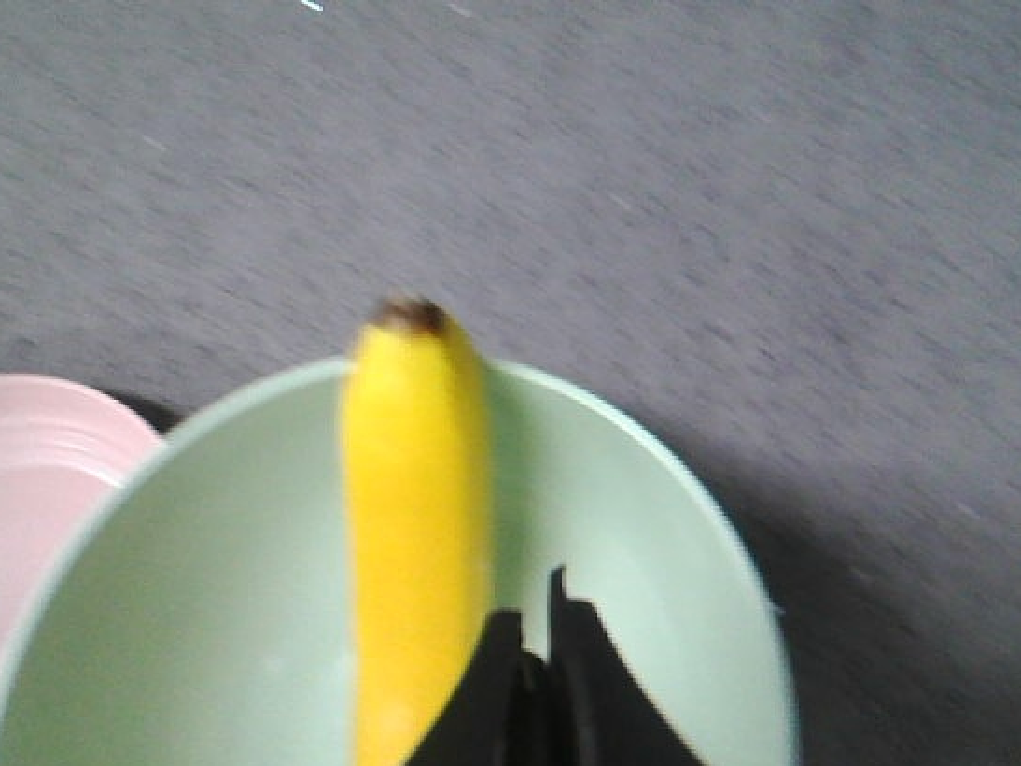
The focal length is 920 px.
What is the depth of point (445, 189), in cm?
39.0
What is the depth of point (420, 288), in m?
0.374
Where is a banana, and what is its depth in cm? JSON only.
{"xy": [413, 400], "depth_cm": 21.9}
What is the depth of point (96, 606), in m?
0.258
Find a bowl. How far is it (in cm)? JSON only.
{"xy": [168, 755], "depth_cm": 27.7}
